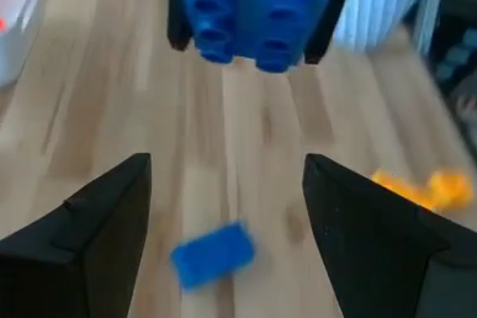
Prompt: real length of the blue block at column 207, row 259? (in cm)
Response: roughly 6.5 cm

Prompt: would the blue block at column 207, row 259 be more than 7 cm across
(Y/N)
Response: N

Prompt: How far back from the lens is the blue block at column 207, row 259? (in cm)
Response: roughly 31.7 cm

